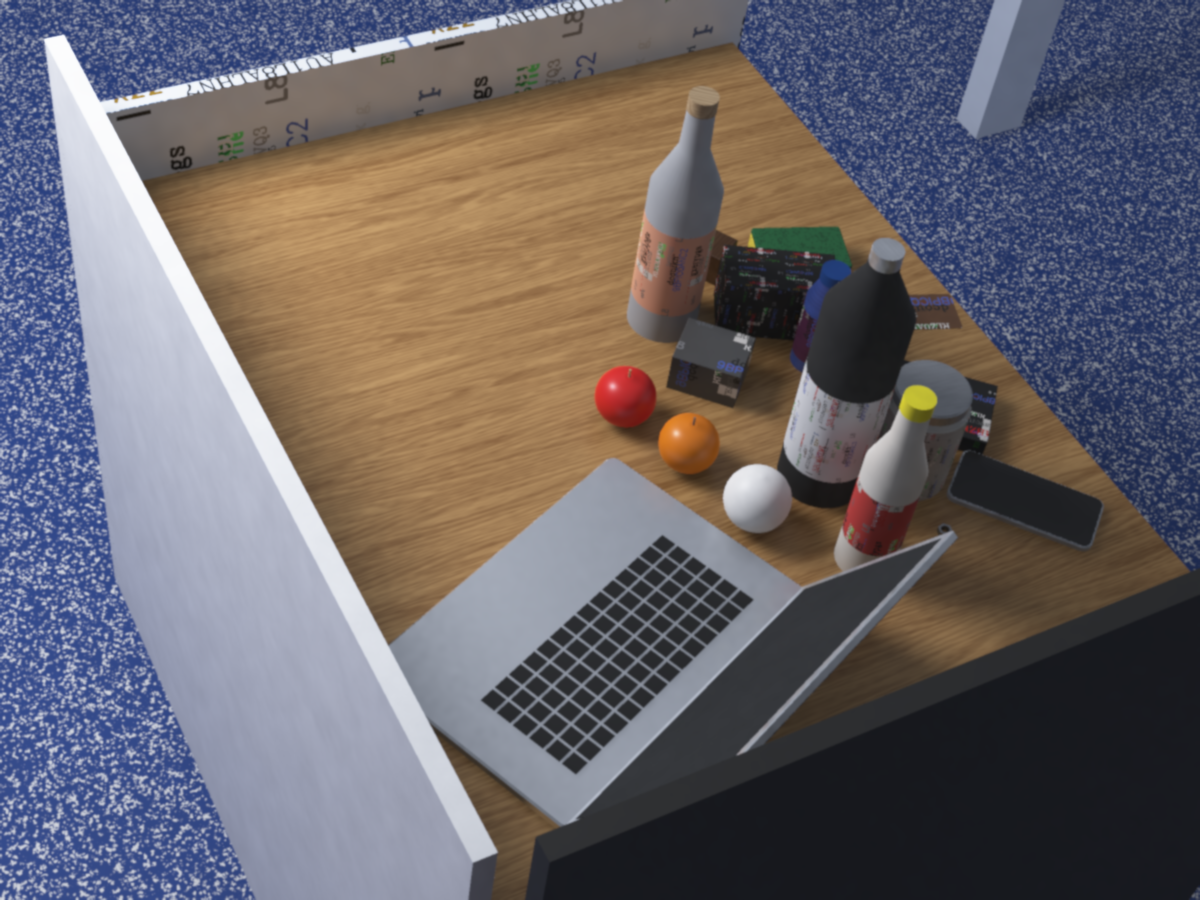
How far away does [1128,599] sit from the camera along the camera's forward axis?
139.3 cm

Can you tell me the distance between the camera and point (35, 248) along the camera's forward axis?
9.838 ft

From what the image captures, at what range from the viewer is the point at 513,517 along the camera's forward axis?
1.831 meters

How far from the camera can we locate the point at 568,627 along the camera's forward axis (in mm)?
1735

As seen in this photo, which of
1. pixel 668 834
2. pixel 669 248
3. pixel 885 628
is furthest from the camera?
pixel 669 248

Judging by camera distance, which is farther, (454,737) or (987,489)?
(987,489)

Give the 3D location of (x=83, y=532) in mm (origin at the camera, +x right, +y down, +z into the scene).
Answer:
(-724, 116, 2639)

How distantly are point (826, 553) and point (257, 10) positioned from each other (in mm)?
2049

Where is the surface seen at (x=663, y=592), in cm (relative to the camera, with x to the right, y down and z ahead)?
(6.0, 13.4, 177.5)

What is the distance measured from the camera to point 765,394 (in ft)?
6.494

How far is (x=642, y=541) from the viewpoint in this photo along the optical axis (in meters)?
1.814

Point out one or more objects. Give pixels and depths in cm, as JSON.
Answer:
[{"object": "bottle", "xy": [848, 379], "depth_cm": 174.7}]

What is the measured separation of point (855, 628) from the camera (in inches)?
60.91

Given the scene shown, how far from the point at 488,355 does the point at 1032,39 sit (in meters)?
1.726

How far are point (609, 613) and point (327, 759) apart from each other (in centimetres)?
28.9

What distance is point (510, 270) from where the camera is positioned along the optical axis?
2061 mm

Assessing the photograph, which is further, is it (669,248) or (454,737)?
(669,248)

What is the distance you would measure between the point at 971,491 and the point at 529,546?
461mm
